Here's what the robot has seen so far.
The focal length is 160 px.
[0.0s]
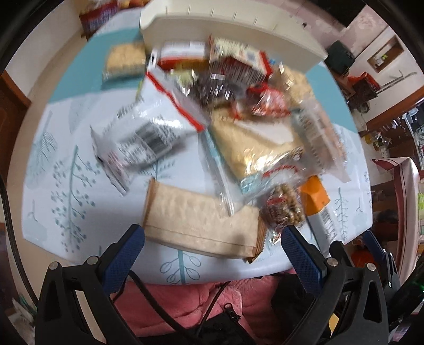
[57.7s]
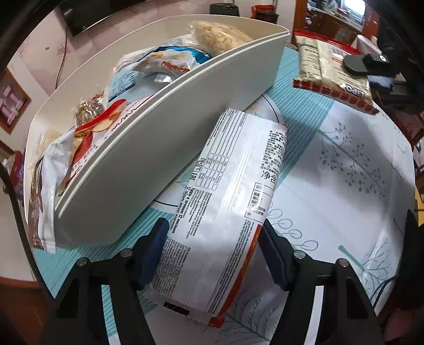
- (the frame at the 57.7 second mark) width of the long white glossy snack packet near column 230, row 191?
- 5.4 cm
